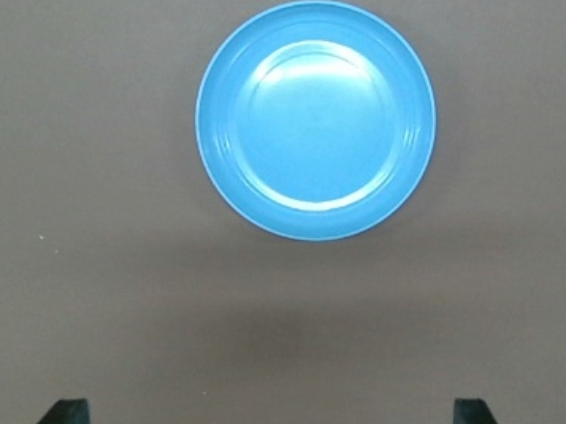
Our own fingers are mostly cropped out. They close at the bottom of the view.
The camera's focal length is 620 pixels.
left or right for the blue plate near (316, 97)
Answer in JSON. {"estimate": "right"}
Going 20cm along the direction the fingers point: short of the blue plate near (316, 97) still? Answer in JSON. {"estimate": true}
